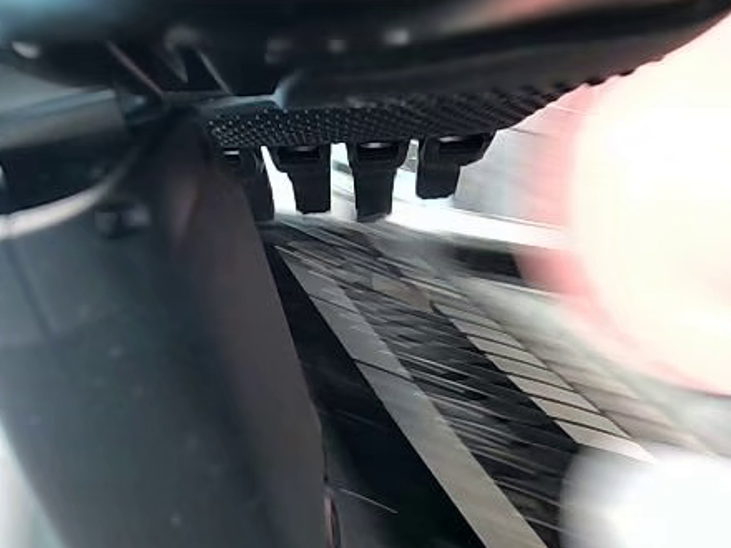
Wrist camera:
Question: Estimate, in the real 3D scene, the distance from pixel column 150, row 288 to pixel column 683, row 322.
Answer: 28.1 centimetres

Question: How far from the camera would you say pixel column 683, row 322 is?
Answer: 26.5 centimetres

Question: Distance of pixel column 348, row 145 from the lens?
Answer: 9.8 centimetres

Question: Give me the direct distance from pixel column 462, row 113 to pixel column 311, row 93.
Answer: 2.6 centimetres

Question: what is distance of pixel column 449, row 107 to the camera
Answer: 7.6 centimetres

